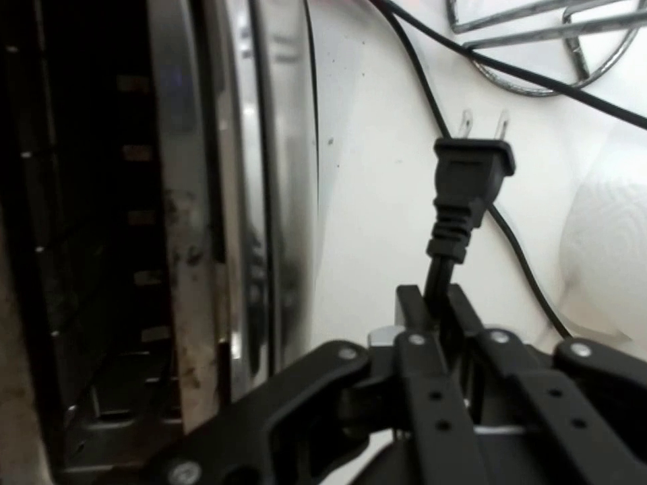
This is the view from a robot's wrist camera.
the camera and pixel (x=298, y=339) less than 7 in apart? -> yes
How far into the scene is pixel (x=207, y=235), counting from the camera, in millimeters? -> 123
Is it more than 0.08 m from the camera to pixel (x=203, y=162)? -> yes
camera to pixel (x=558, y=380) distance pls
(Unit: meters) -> 0.094
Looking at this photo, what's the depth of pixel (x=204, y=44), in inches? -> 4.3
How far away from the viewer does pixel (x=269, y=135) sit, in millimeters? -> 117
